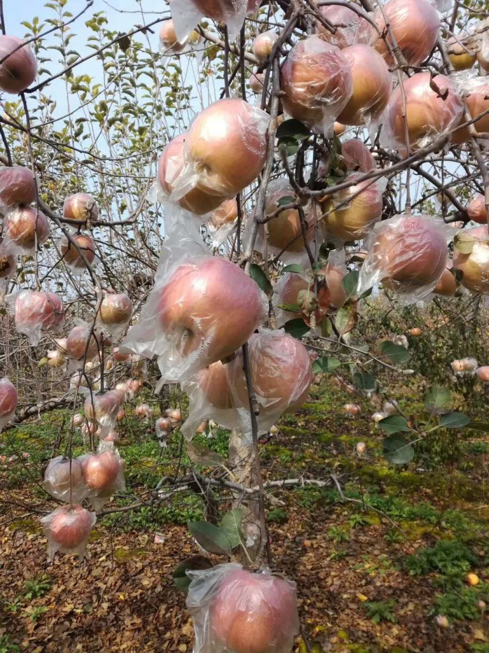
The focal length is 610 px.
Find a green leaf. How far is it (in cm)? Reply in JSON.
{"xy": [211, 537], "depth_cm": 56.5}
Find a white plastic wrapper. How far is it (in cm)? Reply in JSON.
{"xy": [195, 310], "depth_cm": 51.5}
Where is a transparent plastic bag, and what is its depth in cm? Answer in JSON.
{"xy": [223, 149], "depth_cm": 56.1}
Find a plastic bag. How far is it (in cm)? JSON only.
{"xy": [267, 382], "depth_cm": 60.1}
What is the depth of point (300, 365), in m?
0.610
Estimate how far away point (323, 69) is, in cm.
62.2
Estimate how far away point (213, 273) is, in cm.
52.0
